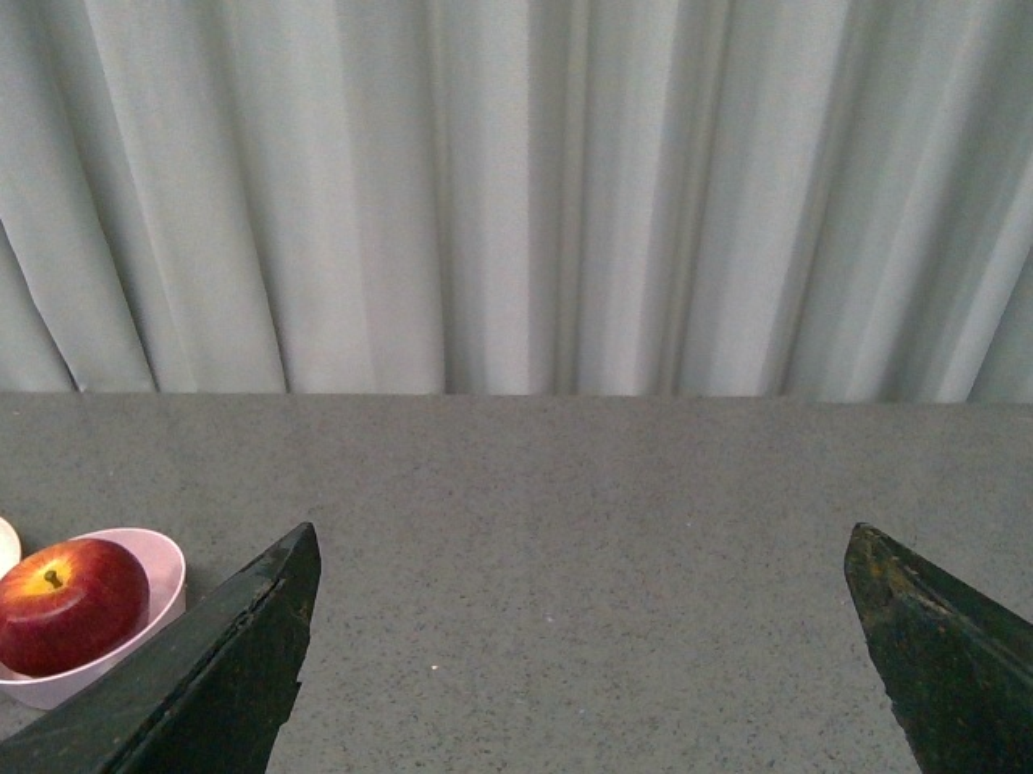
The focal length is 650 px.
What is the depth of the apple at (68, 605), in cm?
38.7
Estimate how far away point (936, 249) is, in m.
0.659
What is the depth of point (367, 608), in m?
0.447
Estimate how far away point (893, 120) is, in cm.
60.0
